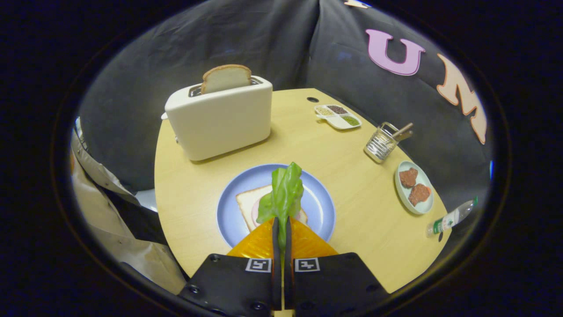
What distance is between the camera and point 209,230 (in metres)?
0.208

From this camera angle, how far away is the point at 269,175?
28.6 centimetres

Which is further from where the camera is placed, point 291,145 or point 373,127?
point 373,127

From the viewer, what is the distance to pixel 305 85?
31.22 inches

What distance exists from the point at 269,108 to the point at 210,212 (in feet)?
0.883

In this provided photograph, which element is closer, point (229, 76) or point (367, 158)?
point (229, 76)

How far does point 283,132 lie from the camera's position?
0.417m

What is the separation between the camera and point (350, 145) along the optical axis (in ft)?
1.341

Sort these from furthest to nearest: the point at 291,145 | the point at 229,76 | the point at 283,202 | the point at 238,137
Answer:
the point at 291,145 → the point at 238,137 → the point at 229,76 → the point at 283,202

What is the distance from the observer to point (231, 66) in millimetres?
170

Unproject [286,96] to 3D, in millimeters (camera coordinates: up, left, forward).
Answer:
(355, -5, 592)

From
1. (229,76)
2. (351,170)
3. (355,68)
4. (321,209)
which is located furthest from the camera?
(355,68)

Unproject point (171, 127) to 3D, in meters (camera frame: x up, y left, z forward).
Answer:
(0.148, 0.408, 0.379)

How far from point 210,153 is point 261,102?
16.6 centimetres

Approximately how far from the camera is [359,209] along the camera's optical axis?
0.276 meters

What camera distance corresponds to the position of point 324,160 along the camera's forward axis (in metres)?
0.360

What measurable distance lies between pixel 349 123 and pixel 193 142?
0.482 meters

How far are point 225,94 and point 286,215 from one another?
0.737 feet

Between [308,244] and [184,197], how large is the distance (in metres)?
0.275

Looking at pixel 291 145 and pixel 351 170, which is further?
pixel 291 145

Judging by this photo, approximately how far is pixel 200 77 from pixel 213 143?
1.851ft

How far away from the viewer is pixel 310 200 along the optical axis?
26.3cm

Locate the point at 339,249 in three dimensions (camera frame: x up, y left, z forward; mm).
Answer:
(-187, -103, 216)
